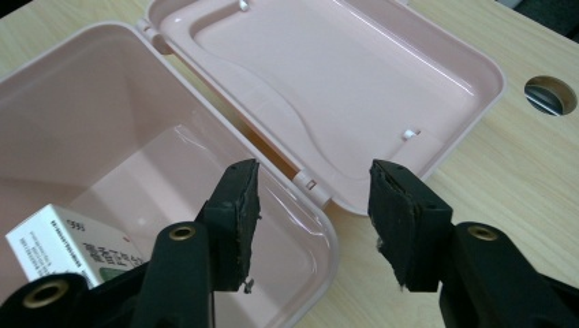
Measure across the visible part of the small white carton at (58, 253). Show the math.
Actual size ≈ 6.1 cm
Opposite edges: (25, 271), (108, 227)
Size in the image = √((108 − 25)² + (271 − 227)²) = 94 px
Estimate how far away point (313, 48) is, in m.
0.226
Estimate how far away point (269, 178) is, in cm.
15.9
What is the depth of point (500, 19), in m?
0.350
